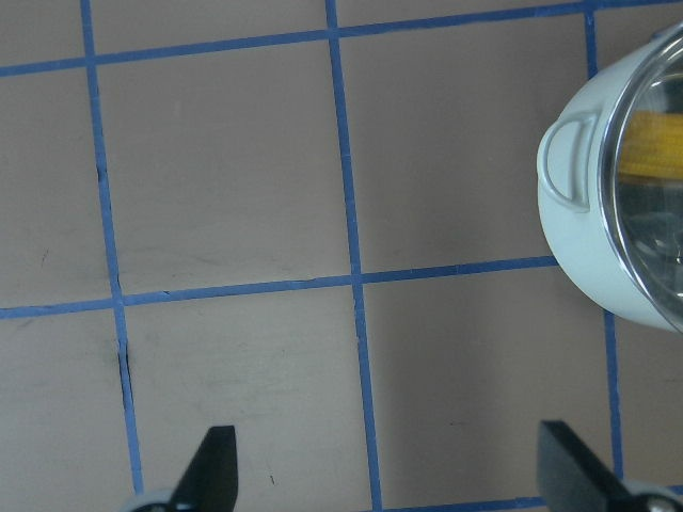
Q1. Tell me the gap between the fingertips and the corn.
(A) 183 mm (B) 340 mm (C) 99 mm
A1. (B)

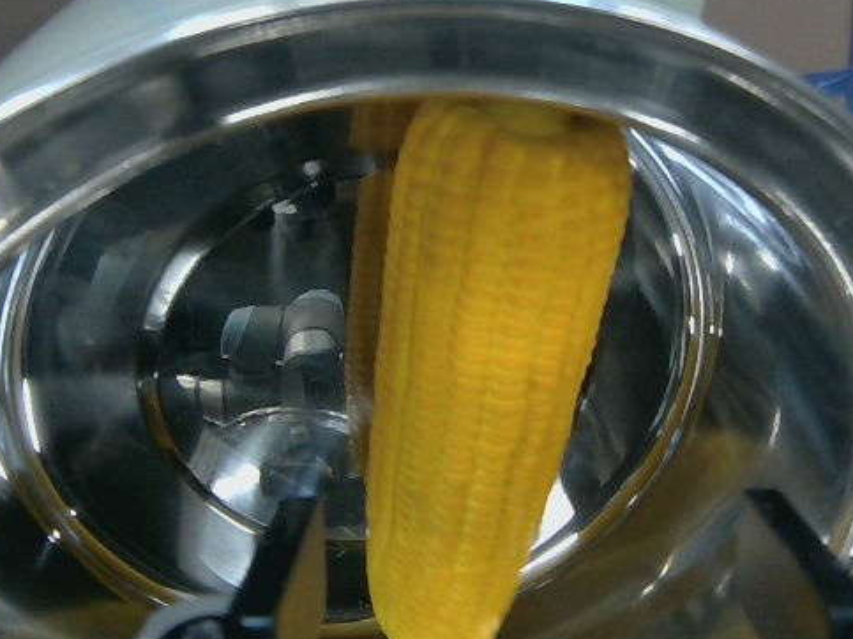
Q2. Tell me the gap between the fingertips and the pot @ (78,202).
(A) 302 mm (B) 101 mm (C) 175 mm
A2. (B)

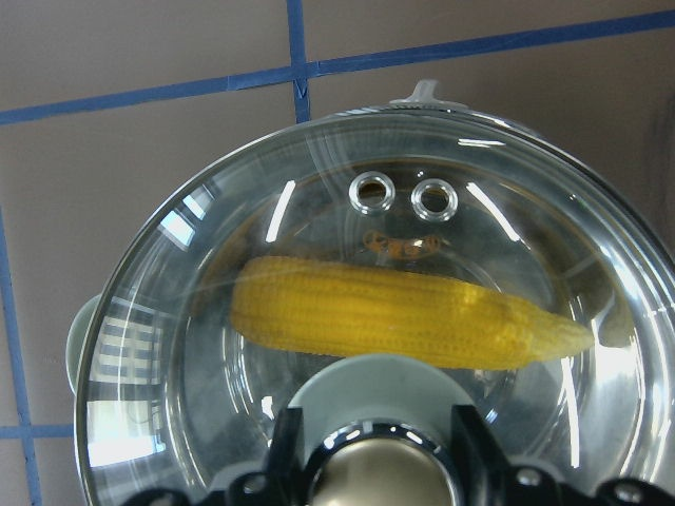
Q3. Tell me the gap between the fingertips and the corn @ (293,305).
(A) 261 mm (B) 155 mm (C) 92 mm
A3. (C)

